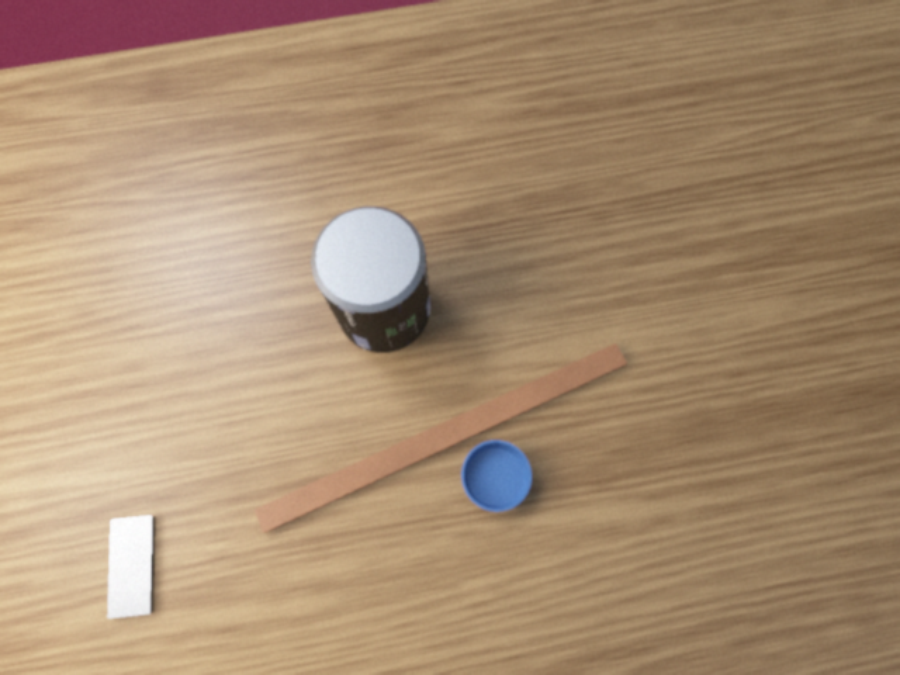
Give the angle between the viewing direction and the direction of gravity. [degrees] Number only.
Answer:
16
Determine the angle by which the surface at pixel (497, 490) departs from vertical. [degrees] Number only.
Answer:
90
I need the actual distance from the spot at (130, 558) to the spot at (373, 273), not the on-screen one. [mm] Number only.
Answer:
272
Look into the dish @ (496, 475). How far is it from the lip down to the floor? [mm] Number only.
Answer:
14
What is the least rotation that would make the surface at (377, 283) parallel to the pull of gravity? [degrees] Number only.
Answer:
90
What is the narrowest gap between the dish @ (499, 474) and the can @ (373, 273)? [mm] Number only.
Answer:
94
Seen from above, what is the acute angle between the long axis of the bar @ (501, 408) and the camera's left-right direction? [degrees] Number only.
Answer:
25
